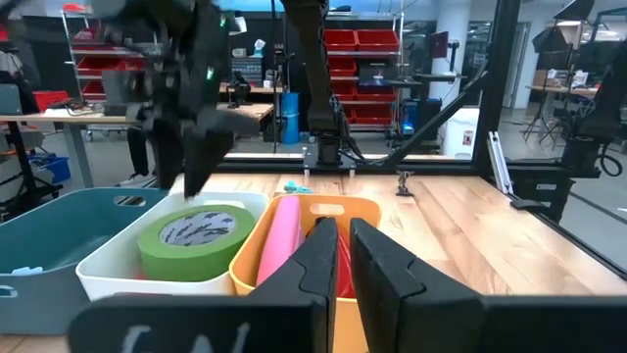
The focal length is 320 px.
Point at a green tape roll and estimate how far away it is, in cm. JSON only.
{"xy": [190, 243], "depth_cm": 31.7}
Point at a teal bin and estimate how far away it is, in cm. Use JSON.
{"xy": [57, 233], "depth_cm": 41.4}
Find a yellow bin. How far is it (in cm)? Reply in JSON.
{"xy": [345, 207], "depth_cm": 44.0}
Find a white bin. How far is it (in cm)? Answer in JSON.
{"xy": [108, 270], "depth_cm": 30.2}
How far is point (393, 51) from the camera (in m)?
3.974
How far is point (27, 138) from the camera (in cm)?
239.5
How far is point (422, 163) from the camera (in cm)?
79.4
